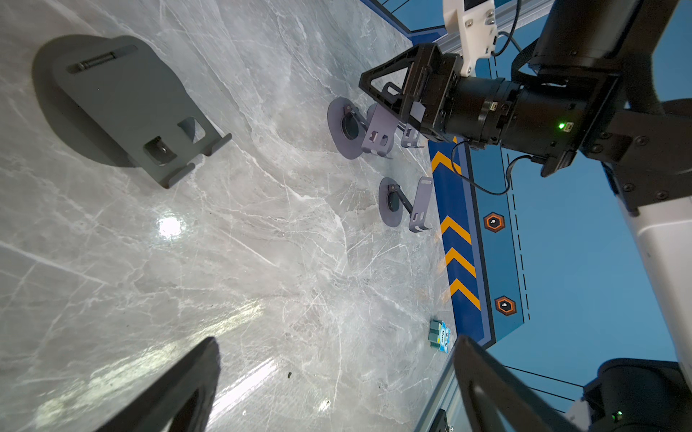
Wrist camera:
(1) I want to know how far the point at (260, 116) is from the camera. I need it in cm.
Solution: Around 24.8 centimetres.
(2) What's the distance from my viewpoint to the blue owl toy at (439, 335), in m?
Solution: Around 0.490 metres.
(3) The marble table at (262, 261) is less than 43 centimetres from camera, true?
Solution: Yes.
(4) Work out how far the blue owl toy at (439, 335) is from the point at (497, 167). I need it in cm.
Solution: Around 38.0 centimetres.
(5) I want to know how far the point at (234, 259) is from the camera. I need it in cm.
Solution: Around 21.5 centimetres.
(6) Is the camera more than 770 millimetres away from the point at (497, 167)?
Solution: No.
